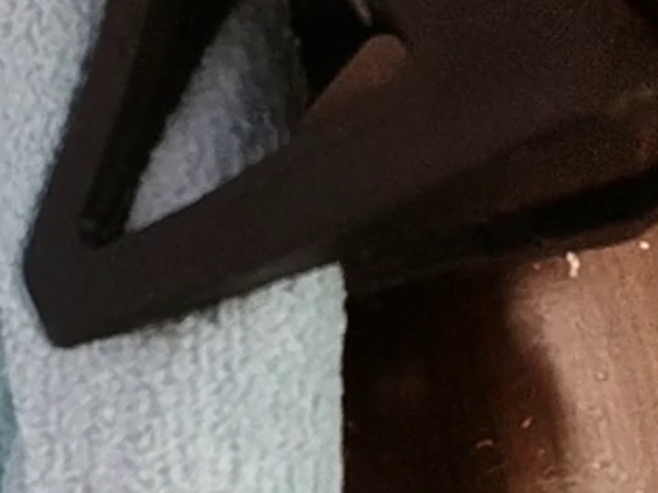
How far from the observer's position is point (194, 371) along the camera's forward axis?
80 mm

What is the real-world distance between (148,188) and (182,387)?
0.087 ft

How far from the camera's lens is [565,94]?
48 mm

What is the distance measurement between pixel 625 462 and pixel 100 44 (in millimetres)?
116

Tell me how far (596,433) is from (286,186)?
0.09 meters

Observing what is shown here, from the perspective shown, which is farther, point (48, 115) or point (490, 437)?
point (490, 437)

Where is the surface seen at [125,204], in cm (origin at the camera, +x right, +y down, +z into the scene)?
(-2.6, -0.6, 8.8)

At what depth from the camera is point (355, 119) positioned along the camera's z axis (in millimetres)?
59

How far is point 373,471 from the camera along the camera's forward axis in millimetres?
114

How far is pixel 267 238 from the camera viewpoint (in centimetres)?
6.7

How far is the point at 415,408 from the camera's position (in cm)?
12.0

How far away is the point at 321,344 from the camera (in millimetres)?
85

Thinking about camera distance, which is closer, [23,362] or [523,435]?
[23,362]

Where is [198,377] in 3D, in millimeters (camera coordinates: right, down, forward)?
(-15, 15, 79)

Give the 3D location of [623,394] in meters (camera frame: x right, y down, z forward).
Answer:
(0.059, 0.027, 0.129)

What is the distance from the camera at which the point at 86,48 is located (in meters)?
0.09

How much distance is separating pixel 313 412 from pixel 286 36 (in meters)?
0.05

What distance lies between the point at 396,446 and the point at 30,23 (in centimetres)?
8.8

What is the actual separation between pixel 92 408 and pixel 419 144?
0.171ft

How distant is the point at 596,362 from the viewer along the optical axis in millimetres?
130

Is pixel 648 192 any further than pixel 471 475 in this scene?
No
